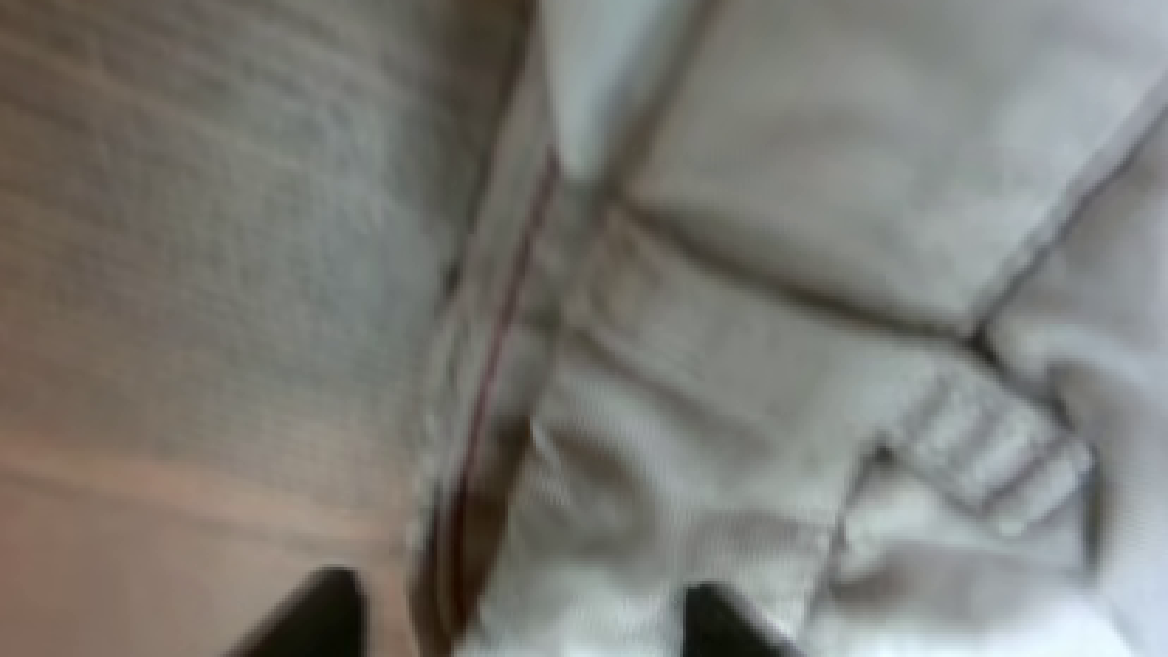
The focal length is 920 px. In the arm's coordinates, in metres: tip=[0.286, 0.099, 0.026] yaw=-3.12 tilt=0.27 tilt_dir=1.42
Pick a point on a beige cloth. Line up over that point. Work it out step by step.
Beige cloth: at (935, 351)
Going straight down, the gripper lands at: (538, 350)
Gap right in the image ≈ 0.054 m
Gap up in the image ≈ 0.001 m
Image right, in the arm's axes = (cos(yaw), sin(yaw)) = (cos(-3.12), sin(-3.12)) = (-1.000, -0.022)
Image up, in the arm's axes = (-sin(yaw), cos(yaw)) = (0.022, -1.000)
Move = gap right × image right + gap up × image up = 0.054 × (-1.000, -0.022) + 0.001 × (0.022, -1.000) = (-0.054, -0.002) m
Target = tip + move = (0.286, 0.099) + (-0.054, -0.002) = (0.232, 0.097) m
Distance to move = √((-0.054)² + (-0.002)²) = 0.054 m
Lined up already (within 0.02 m)? 0.054 ≥ 0.02, so no
